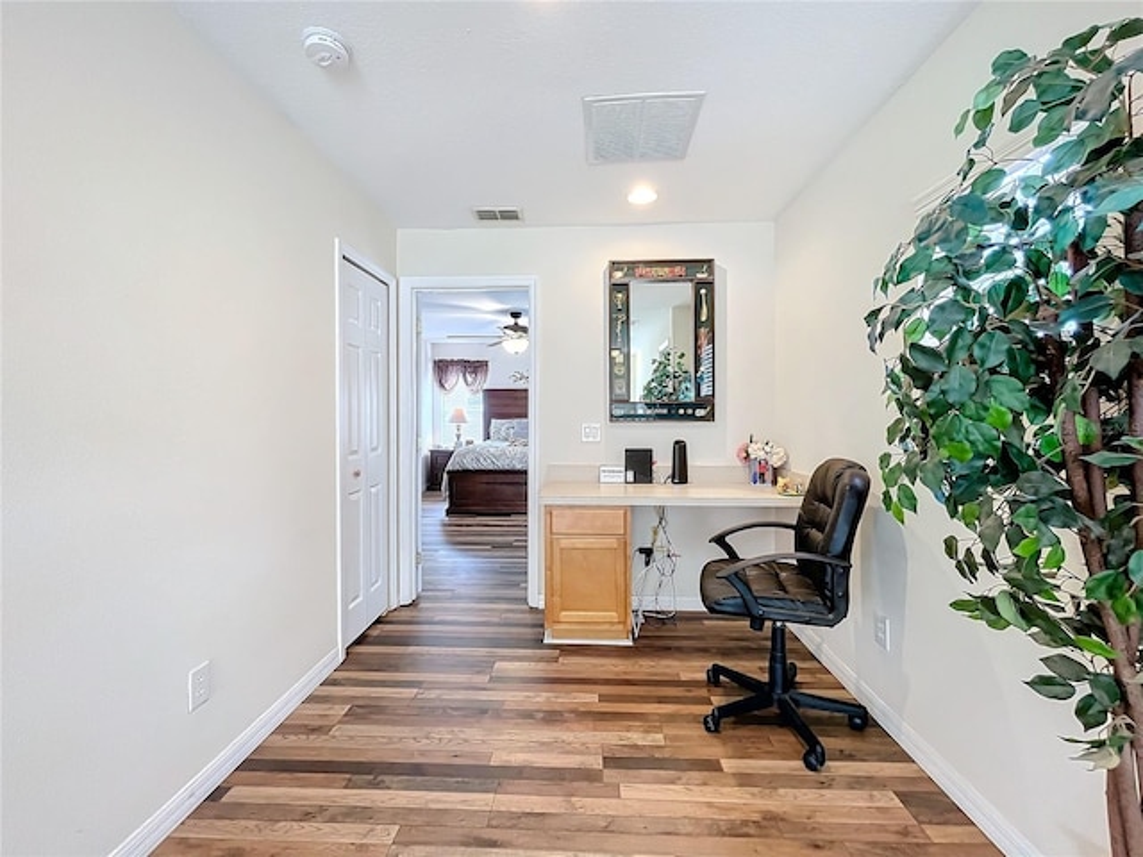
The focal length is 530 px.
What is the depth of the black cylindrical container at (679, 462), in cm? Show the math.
Edges: (679, 439), (679, 485)
Physical span: about 27.9 cm
Apparent span = 485 - 439 = 46 px
Distance from the camera = focal length * physical span / apparent span = 530 * 27.9 / 46 = 321.5 cm
